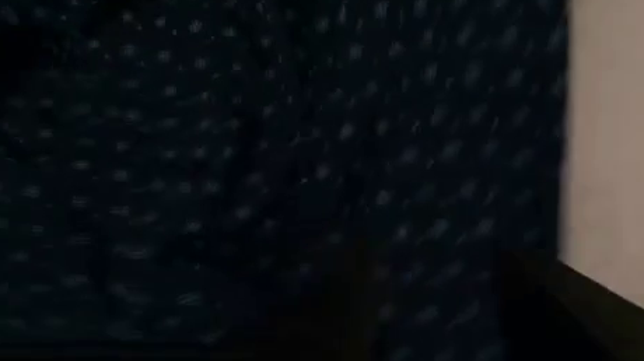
Along the gripper's pointing direction, would the cloth located at <275, 109> lie beyond a 240 mm advance? Answer: No
If the gripper were to line up with the cloth located at <275, 109>, would it shift left or right? Answer: Left, that's it.
on the wrist cam picture how far up or down is the cloth located at <275, 109> from where the fingers aim
Measure in mm. Answer: Move 7 mm up.
